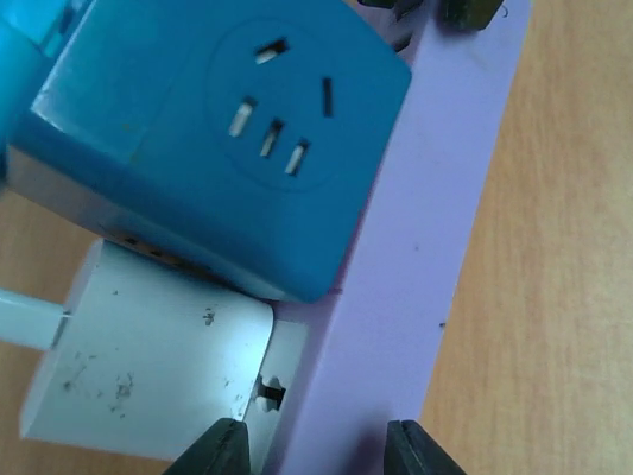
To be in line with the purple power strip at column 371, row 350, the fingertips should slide 11mm to the right.
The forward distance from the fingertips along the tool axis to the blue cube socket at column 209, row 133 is 10mm.
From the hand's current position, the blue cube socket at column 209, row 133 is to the left.
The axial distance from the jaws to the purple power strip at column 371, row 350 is 11mm.
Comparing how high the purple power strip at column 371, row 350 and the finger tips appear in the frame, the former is higher.
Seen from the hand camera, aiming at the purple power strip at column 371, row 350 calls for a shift up.
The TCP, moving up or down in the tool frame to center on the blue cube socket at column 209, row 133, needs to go 60mm up.
